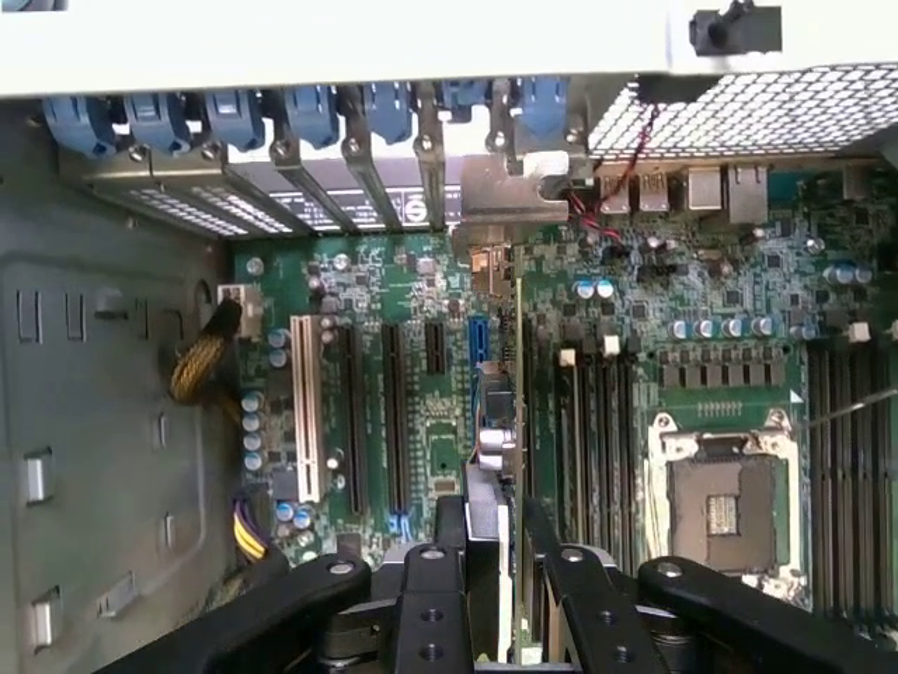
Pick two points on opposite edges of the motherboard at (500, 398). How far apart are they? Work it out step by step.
Physical size ≈ 29.4 cm
Edges: (243, 398), (860, 398)
Apparent size = 860 − 243 = 617 px
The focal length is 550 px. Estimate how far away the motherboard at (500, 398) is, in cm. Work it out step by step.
Depth = focal length × physical size ÷ apparent size = 550 × 29.4 ÷ 617 = 26.2 cm
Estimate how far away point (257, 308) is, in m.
0.251
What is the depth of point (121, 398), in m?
0.184
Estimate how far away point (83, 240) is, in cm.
16.7
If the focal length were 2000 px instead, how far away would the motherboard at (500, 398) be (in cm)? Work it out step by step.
Depth = focal length × physical size ÷ apparent size = 2000 × 29.4 ÷ 617 = 95.3 cm
